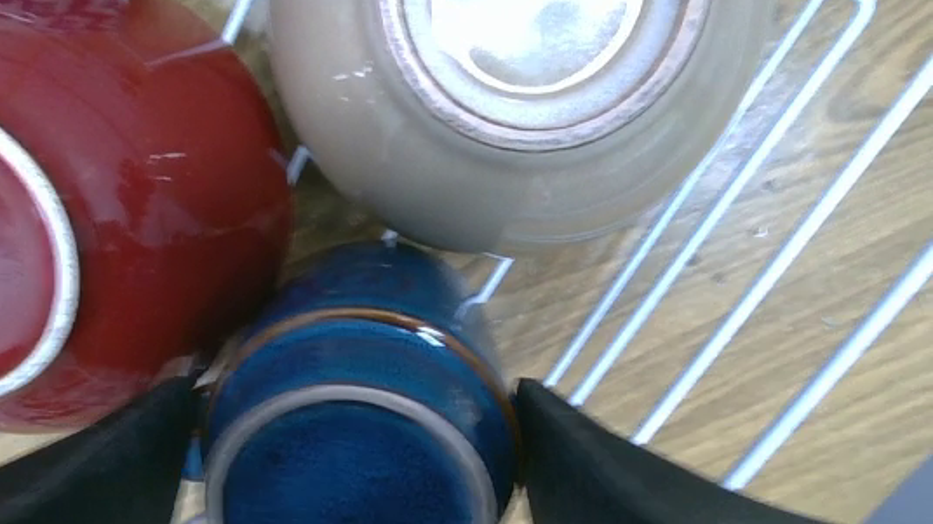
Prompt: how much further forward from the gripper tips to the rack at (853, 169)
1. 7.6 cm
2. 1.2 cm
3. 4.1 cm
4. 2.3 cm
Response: 1

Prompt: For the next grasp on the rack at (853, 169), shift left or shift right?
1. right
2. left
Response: 1

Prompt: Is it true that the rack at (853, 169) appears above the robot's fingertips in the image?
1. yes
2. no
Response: 1

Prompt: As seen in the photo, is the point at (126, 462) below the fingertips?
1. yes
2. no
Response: 1

